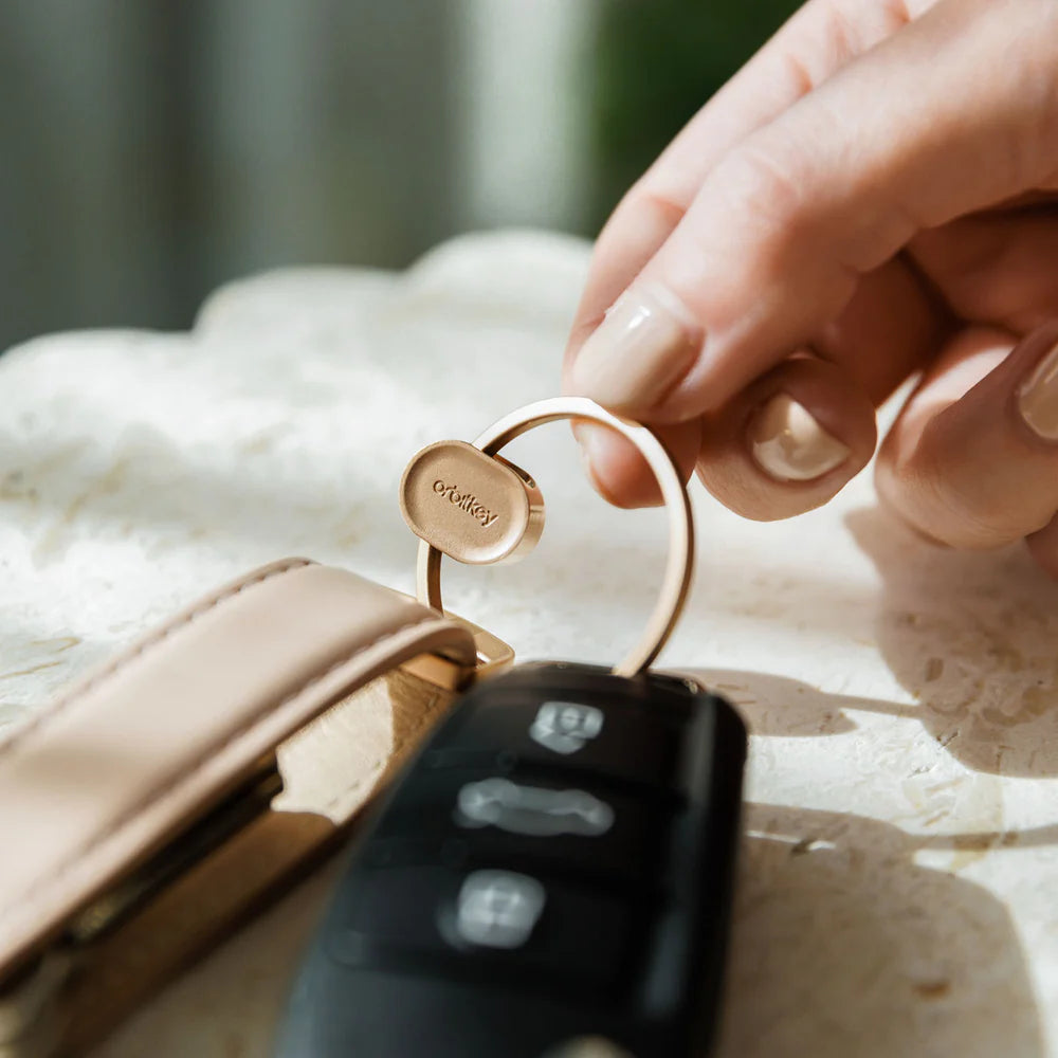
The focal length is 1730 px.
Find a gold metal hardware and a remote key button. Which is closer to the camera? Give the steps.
Gold metal hardware: pixel (506, 498), depth ≈ 19.3 cm
Remote key button: pixel (484, 926), depth ≈ 14.6 cm
Comparison: 14.6 < 19.3
Closer to the camera: remote key button
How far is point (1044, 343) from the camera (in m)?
0.204
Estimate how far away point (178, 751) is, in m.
0.160
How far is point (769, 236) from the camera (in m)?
0.191
